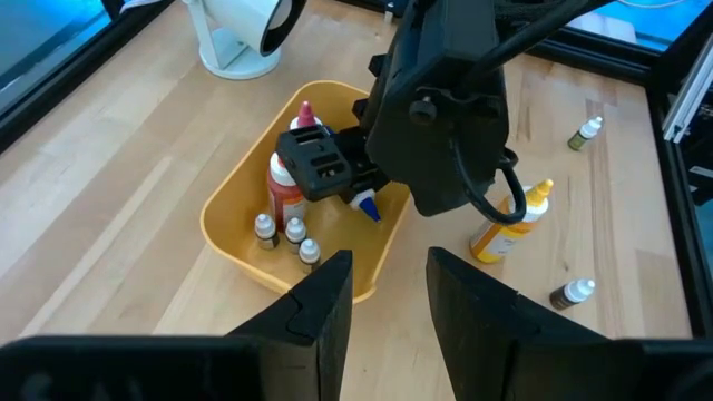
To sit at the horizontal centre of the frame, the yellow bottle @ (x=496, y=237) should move left.
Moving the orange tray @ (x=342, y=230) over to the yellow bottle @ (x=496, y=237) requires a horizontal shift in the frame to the right.
